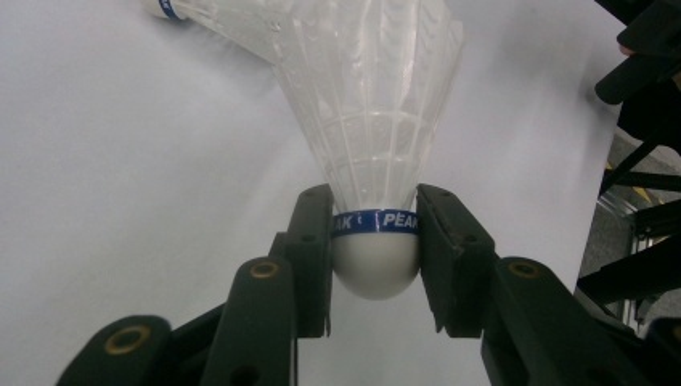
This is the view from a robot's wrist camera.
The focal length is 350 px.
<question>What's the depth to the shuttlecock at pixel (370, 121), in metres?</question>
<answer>about 0.079 m</answer>
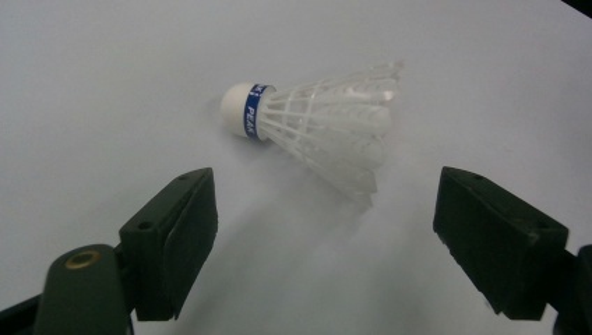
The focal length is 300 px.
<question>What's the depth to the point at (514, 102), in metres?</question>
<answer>about 0.206 m</answer>
